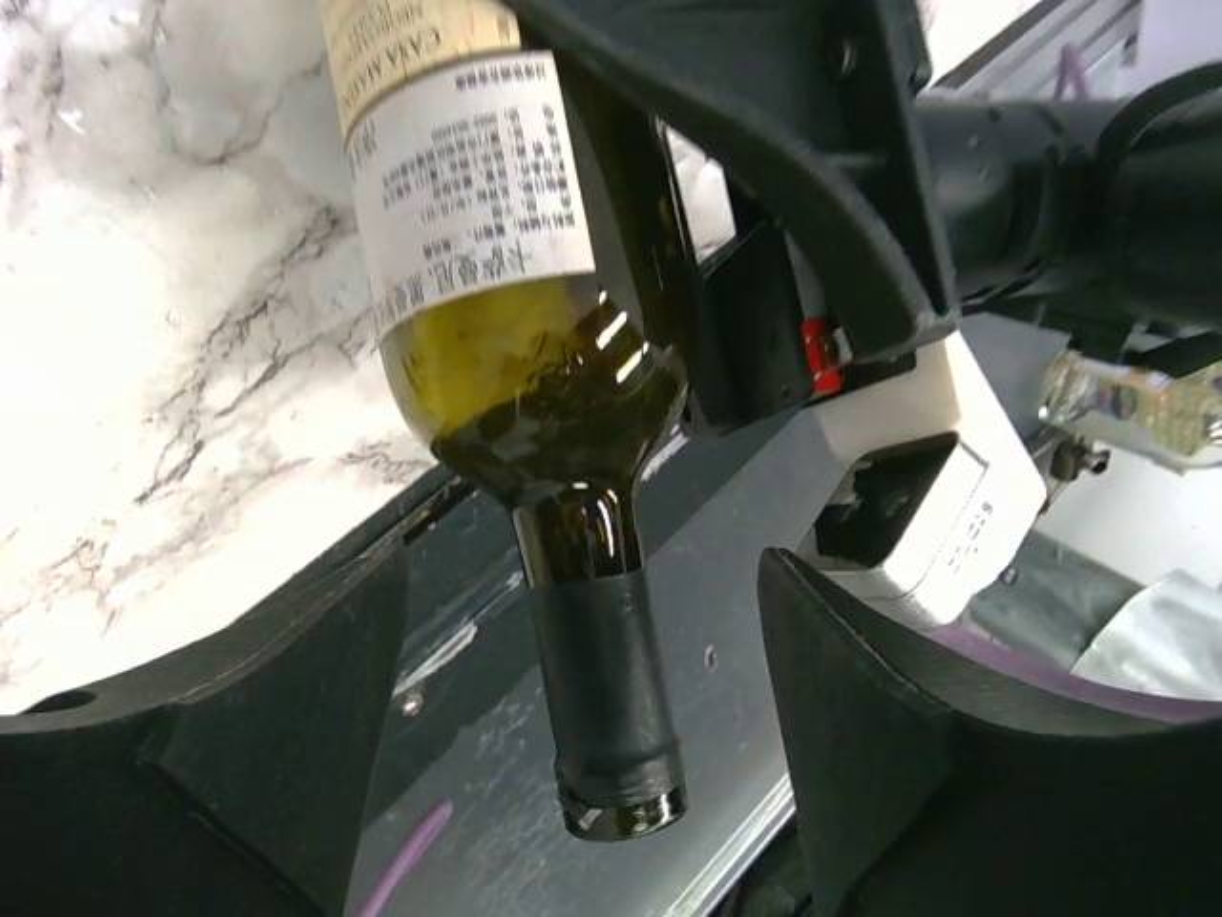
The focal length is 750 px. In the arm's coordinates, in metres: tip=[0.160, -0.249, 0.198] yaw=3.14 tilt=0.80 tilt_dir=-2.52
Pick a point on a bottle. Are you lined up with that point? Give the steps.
Bottle: pixel (524, 237)
Spot straight below the gripper: (540, 532)
Offset right in the image ~ 0.006 m (as if seen from straight overhead; perspective puts the point's pixel left of the landing spot)
Offset up in the image ~ 0.059 m
Image right, in the arm's axes = (cos(yaw), sin(yaw)) = (cos(3.14), sin(3.14)) = (-1.000, 0.002)
Image up, in the arm's axes = (-sin(yaw), cos(yaw)) = (-0.002, -1.000)
Move = offset right * image right + offset up * image up = 0.006 * (-1.000, 0.002) + 0.059 * (-0.002, -1.000) = (-0.006, -0.059) m
New position = tip + move = (0.160, -0.249) + (-0.006, -0.059) = (0.154, -0.308) m
Distance to move = sqrt((-0.006)**2 + (-0.059)**2) = 0.059 m
Lined up (within 0.02 m)? 0.059 >= 0.02, so no
